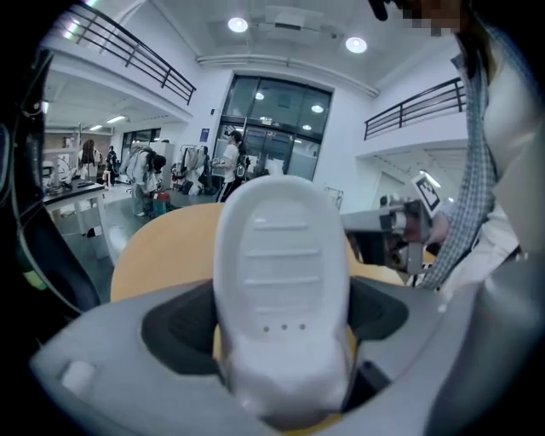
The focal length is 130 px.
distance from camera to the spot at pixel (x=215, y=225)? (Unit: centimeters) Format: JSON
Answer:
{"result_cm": 45.5}
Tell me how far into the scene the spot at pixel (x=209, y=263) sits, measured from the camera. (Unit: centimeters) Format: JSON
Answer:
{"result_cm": 24.9}
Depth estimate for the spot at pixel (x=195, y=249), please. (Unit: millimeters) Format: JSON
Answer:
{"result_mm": 282}
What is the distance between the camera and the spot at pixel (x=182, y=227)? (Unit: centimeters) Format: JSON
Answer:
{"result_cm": 36.8}
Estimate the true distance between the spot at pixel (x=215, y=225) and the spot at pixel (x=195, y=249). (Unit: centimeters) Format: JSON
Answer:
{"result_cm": 18.2}
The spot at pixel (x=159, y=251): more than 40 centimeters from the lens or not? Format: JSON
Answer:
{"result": false}
